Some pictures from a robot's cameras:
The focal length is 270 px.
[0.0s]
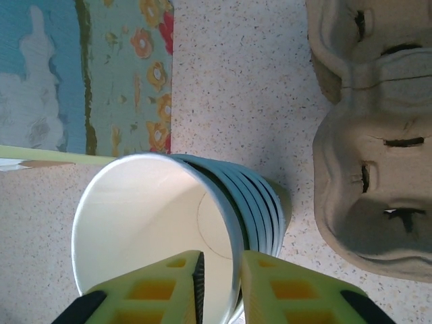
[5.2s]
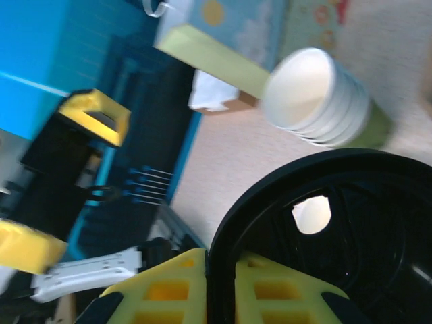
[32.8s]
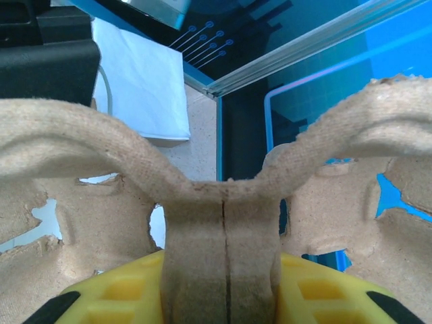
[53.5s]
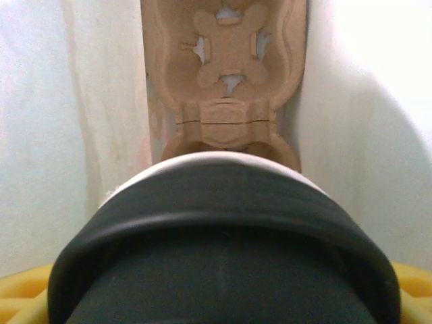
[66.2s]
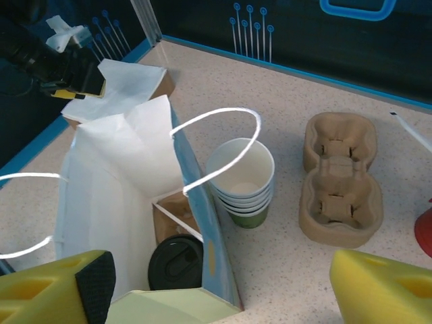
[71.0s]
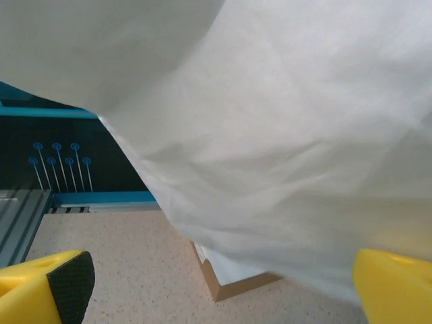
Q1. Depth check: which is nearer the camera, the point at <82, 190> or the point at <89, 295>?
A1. point at <89, 295>

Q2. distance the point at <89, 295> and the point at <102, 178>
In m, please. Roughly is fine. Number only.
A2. 0.60

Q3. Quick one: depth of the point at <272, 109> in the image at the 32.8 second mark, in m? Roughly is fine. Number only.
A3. 0.70

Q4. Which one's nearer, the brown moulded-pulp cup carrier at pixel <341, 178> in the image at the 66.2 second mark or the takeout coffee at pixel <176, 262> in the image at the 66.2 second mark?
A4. takeout coffee

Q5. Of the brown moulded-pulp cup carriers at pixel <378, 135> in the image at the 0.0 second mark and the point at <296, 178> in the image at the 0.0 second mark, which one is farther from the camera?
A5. point at <296, 178> in the image at the 0.0 second mark

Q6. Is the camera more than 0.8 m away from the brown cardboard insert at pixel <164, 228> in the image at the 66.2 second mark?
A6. no

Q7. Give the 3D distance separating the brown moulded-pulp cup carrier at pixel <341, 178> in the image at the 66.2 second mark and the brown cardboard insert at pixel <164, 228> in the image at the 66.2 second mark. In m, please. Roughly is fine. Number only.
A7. 0.30

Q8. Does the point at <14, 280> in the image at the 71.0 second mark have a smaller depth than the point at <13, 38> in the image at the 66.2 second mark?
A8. yes

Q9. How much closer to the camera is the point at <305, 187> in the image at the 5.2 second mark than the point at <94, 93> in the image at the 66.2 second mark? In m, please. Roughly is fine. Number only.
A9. 0.40

